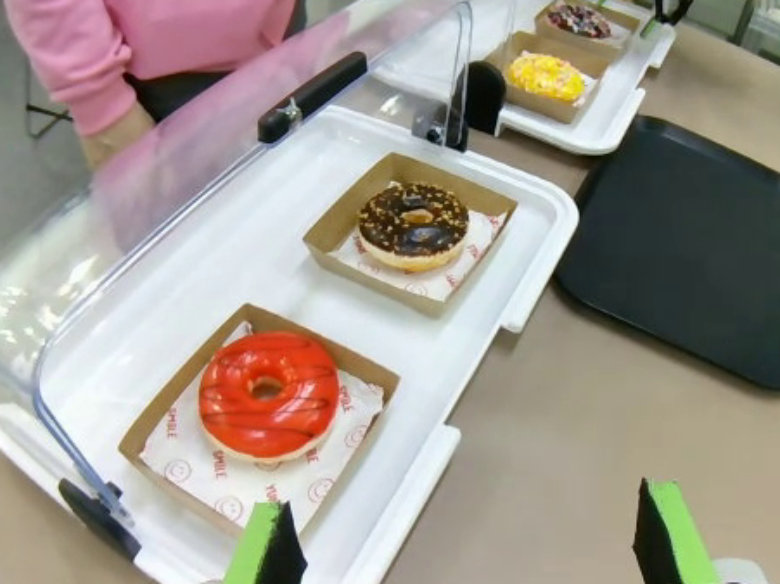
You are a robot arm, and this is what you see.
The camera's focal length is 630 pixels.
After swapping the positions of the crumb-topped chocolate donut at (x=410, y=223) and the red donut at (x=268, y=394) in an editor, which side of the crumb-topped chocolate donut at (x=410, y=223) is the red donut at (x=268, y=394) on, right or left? Right.
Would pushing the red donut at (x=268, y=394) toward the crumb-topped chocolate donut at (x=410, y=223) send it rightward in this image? Yes.
